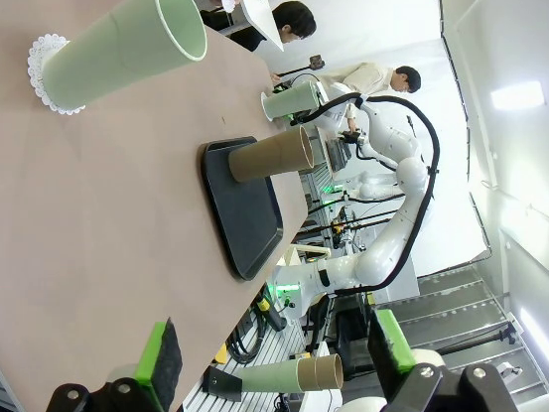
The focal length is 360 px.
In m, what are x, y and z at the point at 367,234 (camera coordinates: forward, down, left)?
(2.824, 0.233, -0.748)

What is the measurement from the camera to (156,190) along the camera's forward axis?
18.27 inches

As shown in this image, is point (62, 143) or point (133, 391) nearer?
point (133, 391)

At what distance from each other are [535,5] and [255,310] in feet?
8.770

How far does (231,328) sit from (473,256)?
3.619m

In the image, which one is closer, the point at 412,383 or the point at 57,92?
the point at 412,383

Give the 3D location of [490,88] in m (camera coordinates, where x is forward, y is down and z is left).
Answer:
(2.983, -1.149, -2.140)

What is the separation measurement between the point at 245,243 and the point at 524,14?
2758mm

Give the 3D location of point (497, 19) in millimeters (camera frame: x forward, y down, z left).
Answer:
(2360, -1586, -1908)

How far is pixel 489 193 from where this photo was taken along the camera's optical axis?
3.719m

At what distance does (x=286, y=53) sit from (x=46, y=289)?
3088mm

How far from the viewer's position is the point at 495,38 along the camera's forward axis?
251.6 cm

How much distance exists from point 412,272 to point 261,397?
74.87 inches

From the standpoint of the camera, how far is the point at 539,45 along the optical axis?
1.934 meters

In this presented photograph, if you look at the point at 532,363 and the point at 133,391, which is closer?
the point at 133,391

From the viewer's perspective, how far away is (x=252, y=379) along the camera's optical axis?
0.806 meters

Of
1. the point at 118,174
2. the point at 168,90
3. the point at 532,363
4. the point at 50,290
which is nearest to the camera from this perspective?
the point at 50,290

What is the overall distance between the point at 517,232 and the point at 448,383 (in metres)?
3.969

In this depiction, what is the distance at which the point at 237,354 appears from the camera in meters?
0.848

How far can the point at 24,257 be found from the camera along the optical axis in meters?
0.251

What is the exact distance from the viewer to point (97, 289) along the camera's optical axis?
327 mm

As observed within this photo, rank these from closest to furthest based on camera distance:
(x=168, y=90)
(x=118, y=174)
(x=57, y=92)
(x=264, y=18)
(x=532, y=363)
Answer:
(x=57, y=92), (x=118, y=174), (x=168, y=90), (x=264, y=18), (x=532, y=363)

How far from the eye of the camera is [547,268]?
8.633ft
